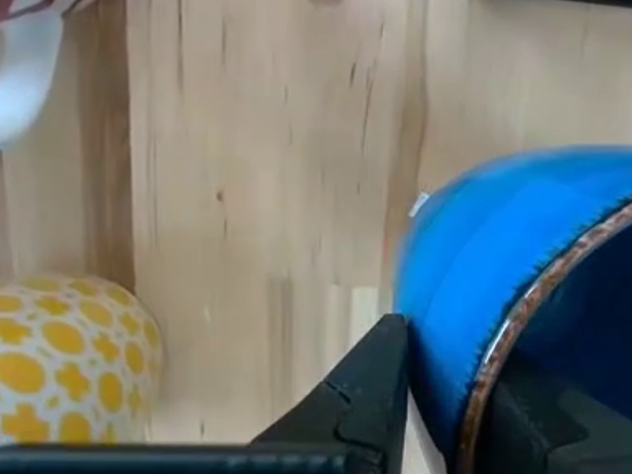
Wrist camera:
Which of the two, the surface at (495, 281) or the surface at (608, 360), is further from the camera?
Comparing the surface at (495, 281) with the surface at (608, 360), the object at greater depth is the surface at (608, 360).
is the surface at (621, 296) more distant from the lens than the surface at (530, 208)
Yes.
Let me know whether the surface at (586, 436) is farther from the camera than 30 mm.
Yes.
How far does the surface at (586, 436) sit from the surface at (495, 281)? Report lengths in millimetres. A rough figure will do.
Straight-line distance, the surface at (495, 281) to the surface at (586, 436): 26 mm.
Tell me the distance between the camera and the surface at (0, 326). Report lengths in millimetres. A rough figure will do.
Measured from the camera, the surface at (0, 326) is 140 mm away.
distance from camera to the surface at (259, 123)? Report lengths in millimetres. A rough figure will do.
The depth at the surface at (259, 123) is 183 mm.
